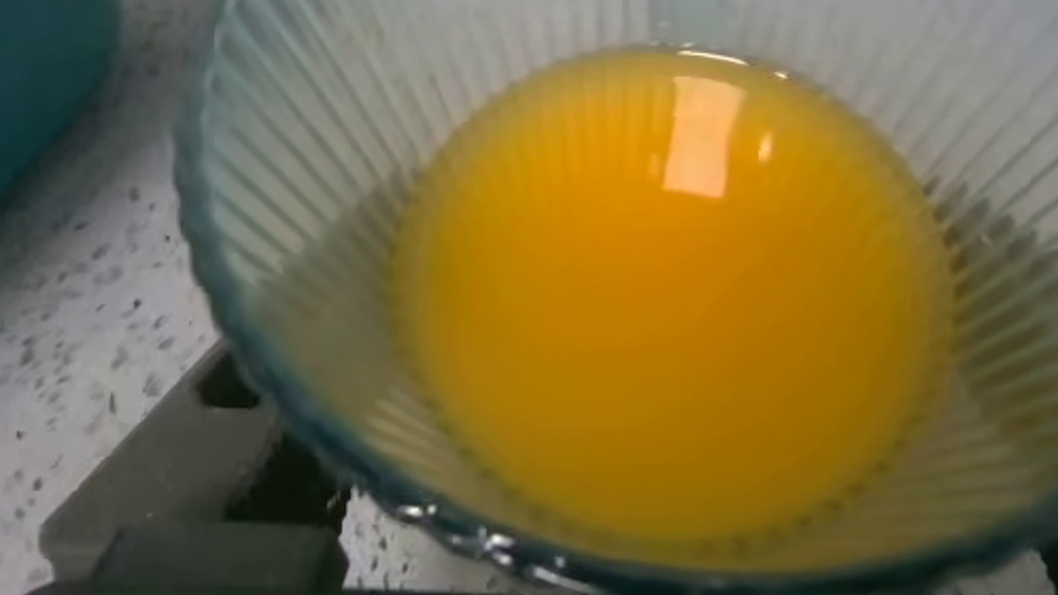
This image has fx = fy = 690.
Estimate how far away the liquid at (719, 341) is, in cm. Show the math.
Actual size ≈ 9.1 cm
Opposite edges: (489, 111), (863, 485)
Size in the image = √((863 - 489)² + (485 - 111)²) = 529 px
Depth = focal length · actual size / size in the image = 690 · 9.1 / 529 = 11.9 cm
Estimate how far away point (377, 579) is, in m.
0.13
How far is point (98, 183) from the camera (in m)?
0.17
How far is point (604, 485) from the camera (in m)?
0.10
